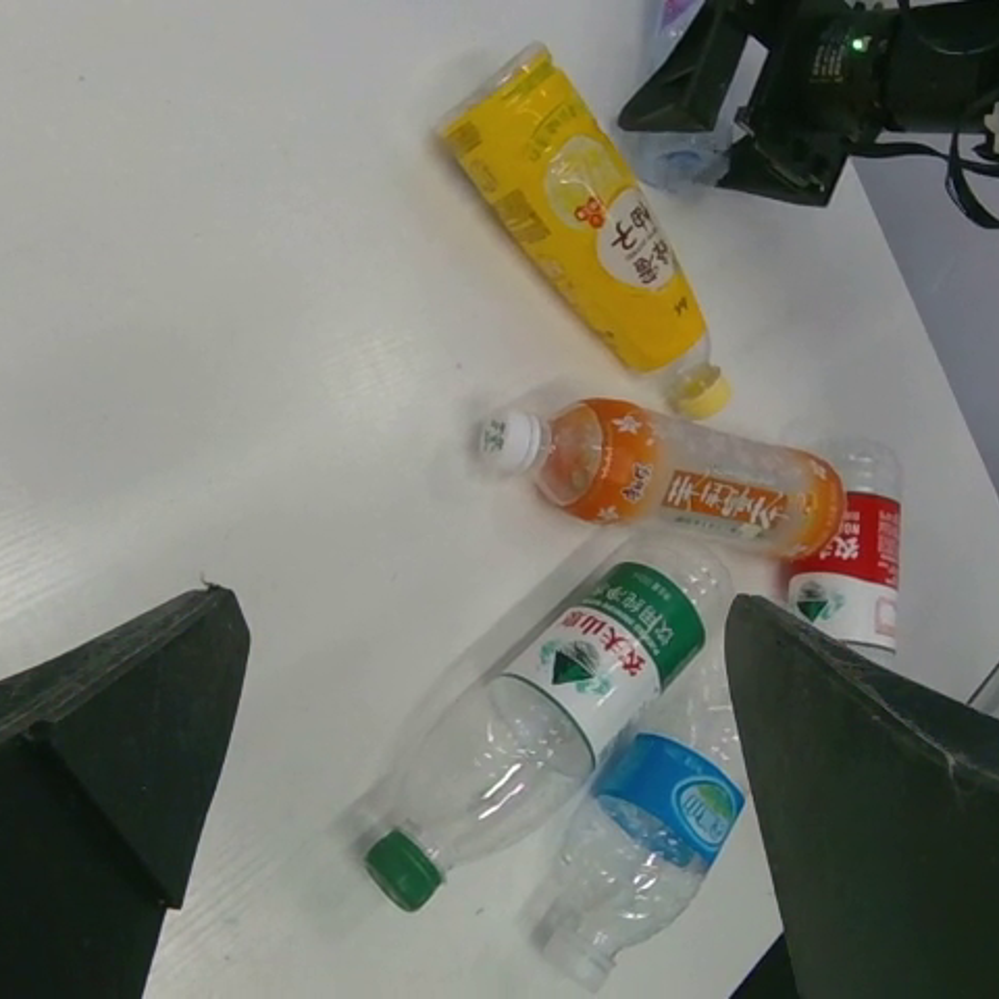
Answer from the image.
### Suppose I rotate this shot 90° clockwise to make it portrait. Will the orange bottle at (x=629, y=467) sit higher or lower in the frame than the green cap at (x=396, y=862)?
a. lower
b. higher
a.

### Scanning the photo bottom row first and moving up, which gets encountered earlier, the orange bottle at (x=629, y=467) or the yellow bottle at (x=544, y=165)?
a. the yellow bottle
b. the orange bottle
b.

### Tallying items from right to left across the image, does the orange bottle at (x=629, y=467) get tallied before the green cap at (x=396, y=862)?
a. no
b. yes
b.

